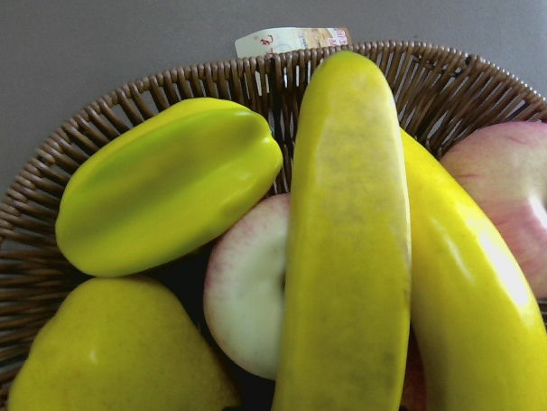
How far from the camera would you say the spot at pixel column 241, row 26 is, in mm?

255

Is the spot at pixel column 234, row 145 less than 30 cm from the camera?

yes

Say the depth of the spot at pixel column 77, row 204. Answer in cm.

16.2

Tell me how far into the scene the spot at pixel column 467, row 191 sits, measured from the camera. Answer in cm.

17.7

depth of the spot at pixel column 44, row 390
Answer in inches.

5.5

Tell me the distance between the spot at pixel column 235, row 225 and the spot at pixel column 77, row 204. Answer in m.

0.062

